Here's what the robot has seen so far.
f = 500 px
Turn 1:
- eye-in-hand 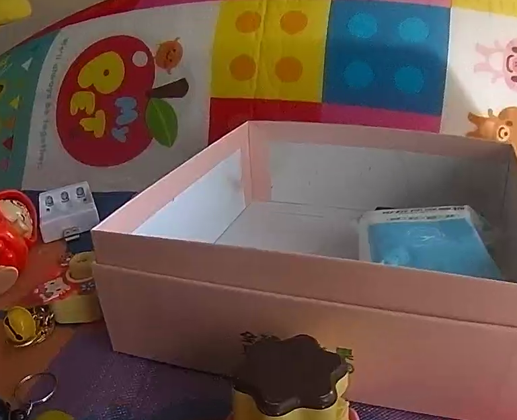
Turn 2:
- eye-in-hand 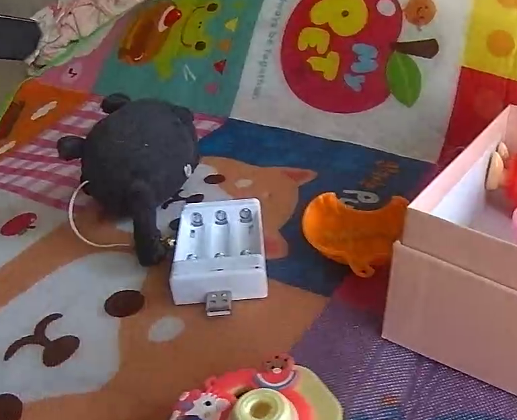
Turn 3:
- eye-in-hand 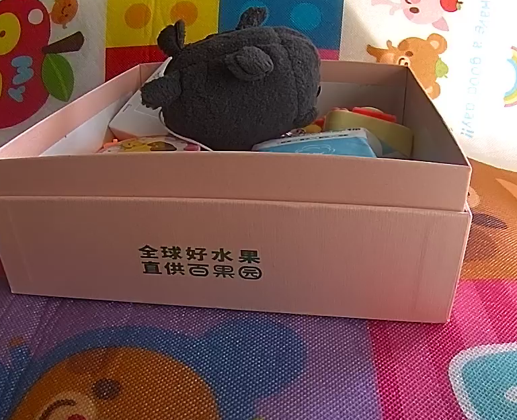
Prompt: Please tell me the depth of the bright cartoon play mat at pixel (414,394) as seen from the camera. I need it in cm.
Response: 15.9 centimeters

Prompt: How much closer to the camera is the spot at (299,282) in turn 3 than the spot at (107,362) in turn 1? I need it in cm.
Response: 4.6 centimeters

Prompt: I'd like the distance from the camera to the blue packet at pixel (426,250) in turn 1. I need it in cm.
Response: 22.5 centimeters

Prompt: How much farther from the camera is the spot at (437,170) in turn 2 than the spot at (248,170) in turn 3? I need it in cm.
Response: 20.0 centimeters

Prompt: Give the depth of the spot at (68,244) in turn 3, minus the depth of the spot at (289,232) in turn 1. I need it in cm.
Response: -14.6 centimeters

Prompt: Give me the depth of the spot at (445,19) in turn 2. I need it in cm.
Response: 37.7 centimeters

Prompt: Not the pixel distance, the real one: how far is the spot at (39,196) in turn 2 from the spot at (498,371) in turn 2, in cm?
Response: 34.6 centimeters

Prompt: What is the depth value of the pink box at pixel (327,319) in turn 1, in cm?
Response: 18.5 centimeters

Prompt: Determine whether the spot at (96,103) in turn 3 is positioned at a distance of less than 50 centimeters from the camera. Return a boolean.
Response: true

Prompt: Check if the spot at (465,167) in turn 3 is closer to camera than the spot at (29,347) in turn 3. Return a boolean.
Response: true

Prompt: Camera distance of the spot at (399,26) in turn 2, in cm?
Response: 39.9 centimeters

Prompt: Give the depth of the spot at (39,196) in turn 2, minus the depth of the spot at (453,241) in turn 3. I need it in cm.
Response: 20.6 centimeters

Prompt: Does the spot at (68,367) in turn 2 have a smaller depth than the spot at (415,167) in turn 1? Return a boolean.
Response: true

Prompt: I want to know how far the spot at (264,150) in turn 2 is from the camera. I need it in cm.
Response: 41.5 centimeters

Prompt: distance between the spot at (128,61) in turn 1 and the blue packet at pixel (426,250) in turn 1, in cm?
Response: 34.9 centimeters

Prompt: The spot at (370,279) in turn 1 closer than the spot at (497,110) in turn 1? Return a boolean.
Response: true

